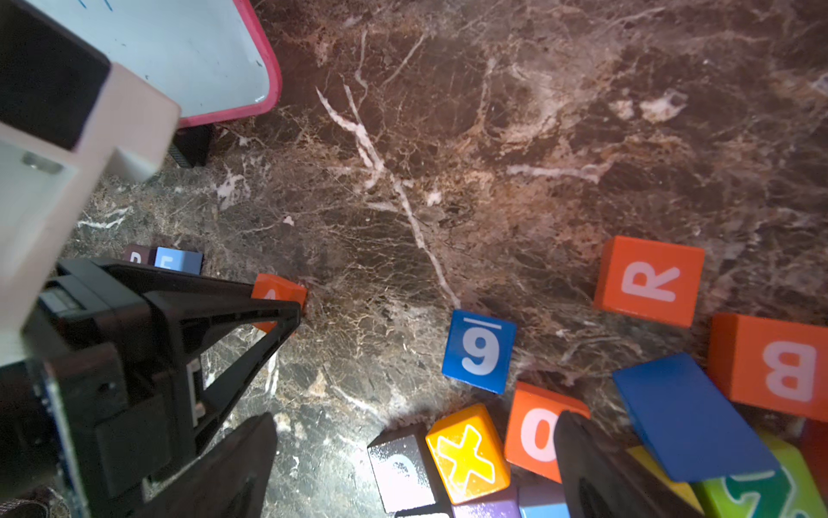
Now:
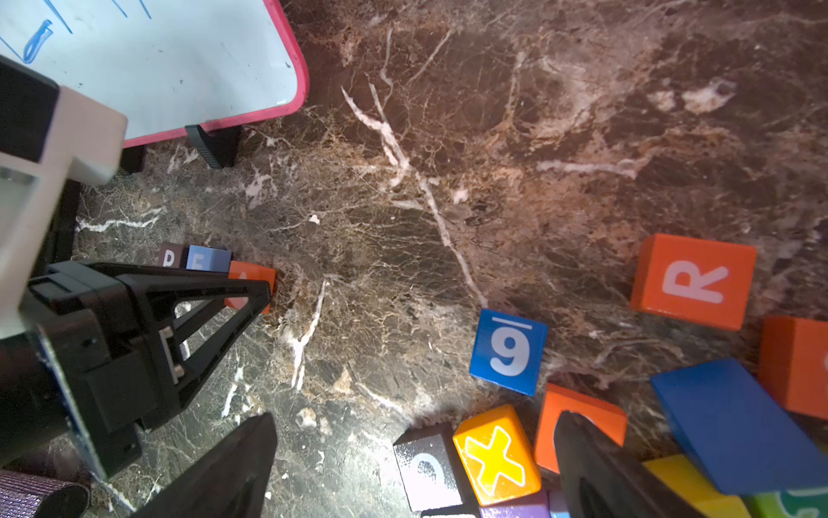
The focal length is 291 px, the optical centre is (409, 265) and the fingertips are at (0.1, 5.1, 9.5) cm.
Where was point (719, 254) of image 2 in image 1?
[672, 255]
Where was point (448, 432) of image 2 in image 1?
[422, 432]
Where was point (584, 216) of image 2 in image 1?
[550, 219]
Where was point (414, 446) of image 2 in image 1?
[388, 447]
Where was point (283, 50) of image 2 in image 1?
[253, 48]
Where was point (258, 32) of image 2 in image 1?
[229, 30]
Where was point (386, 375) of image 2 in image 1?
[361, 378]
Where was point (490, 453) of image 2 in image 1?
[462, 451]
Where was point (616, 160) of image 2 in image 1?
[580, 165]
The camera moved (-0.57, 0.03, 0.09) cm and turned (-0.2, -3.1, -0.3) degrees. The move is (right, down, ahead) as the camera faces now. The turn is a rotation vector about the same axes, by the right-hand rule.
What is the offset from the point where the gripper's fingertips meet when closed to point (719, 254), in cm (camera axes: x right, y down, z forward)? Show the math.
Match in image 1: (672, 255)
Lens distortion: small
Without the rotation = (672, 255) rotated by (0.2, 3.1, 0.3) degrees = (702, 255)
Disparity in x = 702 - 719 = -17 px
Pixels from centre = 702 - 409 = 293 px
Depth = (focal length · move right - pixels from centre · move ahead) / disparity = (291 · (-0.57) - 293 · 0.09) / (-17) = (-165.87 - 26.37) / (-17) = -192.24 / (-17) = 11.3 cm
Right of the camera = (x - centre x) · depth / focal length = (719 - 409) · 11.3 / 291 = 12.0 cm
Down from the camera = (y - centre y) · depth / focal length = (254 - 265) · 11.3 / 291 = -0.4 cm
Offset = (right, down, depth) - fingertips = (12.0, -0.4, 11.3) - (0.1, 5.1, 9.5) = (11.9, -5.5, 1.8) cm
Between the fingers? no
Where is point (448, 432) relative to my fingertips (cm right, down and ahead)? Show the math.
Match in image 1: (422, 432)
Lens distortion: small
Without the rotation = (422, 432) rotated by (0.2, 3.1, 0.3) degrees = (437, 431)
Disparity in x = 437 - 448 = -11 px
Pixels from centre = 437 - 409 = 28 px
Depth = (focal length · move right - pixels from centre · move ahead) / disparity = (291 · (-0.57) - 28 · 0.09) / (-11) = (-165.87 - 2.52) / (-11) = -168.39 / (-11) = 15.3 cm
Right of the camera ≈ 2.1 cm
Down from the camera ≈ 8.1 cm
Offset = (right, down, depth) - fingertips = (2.1, 8.1, 15.3) - (0.1, 5.1, 9.5) = (2.0, 3.0, 5.8) cm
Between the fingers? no
